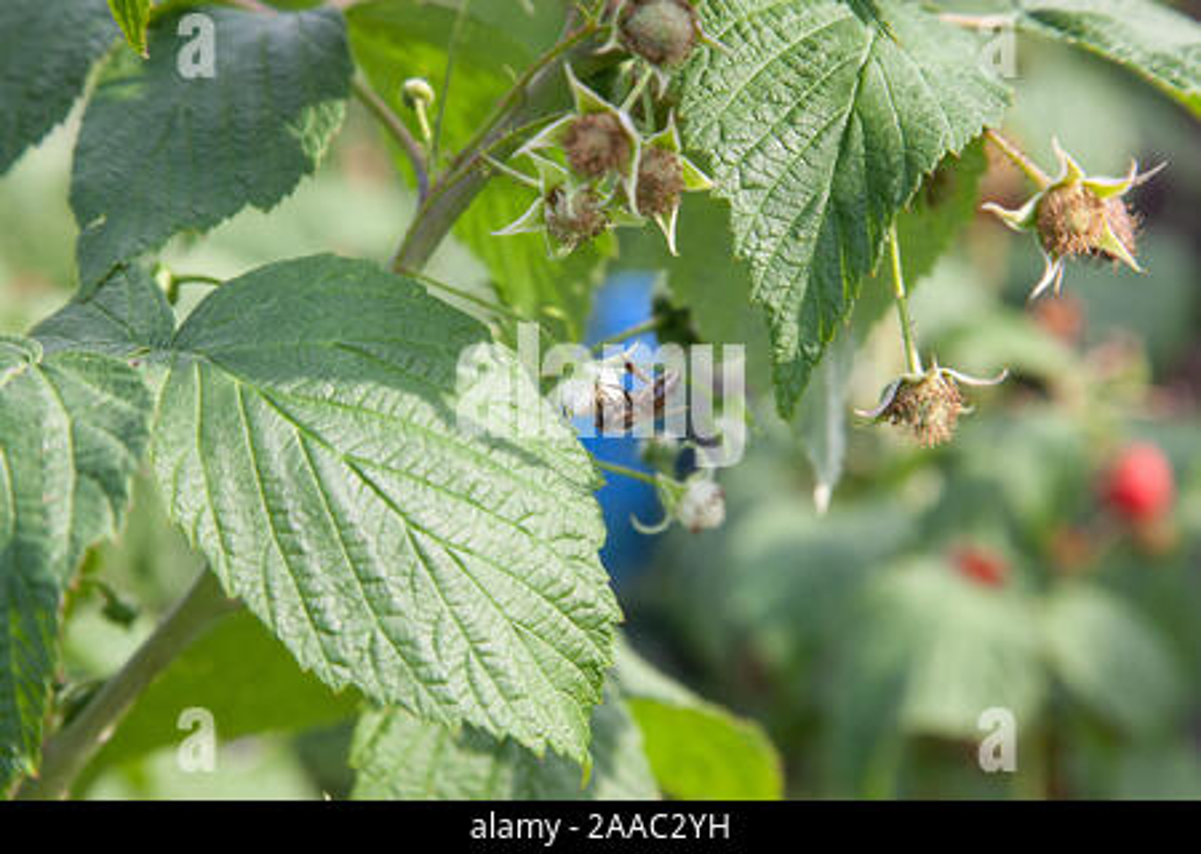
What's the physical length of the unripe raspberry near (1084, 222)? Measure in metres. A rough figure will do.
0.01
